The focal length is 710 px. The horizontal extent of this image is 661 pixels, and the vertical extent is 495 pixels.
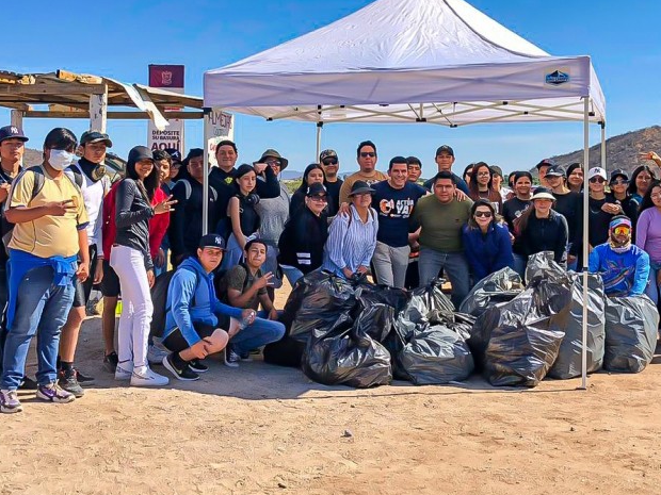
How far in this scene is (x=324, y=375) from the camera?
5.46 meters

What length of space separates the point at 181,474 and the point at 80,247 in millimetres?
1937

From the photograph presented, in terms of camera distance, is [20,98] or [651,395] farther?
[20,98]

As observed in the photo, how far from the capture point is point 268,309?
622 cm

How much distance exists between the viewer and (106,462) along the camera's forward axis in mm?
3817

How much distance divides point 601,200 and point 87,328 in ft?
18.3

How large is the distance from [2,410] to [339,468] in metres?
2.25

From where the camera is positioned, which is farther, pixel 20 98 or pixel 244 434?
pixel 20 98

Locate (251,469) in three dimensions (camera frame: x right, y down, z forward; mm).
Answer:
(-424, 1185, 3816)

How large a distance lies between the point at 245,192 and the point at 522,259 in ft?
9.05

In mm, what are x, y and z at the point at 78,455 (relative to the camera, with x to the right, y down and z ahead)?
(-1384, 1140, 3898)

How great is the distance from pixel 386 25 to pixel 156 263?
10.2ft

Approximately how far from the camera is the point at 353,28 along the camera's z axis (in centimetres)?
683

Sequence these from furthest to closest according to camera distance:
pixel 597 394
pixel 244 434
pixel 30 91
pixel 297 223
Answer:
1. pixel 30 91
2. pixel 297 223
3. pixel 597 394
4. pixel 244 434

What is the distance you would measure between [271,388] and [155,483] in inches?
76.3

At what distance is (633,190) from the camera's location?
827 cm

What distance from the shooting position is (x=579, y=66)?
17.6ft

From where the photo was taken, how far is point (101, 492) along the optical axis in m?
3.44

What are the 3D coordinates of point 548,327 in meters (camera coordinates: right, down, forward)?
(1.69, 0.62, 5.64)

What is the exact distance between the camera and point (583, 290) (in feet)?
18.5

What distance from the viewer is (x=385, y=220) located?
22.1 ft

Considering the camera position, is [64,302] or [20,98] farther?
[20,98]

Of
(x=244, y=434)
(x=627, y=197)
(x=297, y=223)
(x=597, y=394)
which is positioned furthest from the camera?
(x=627, y=197)
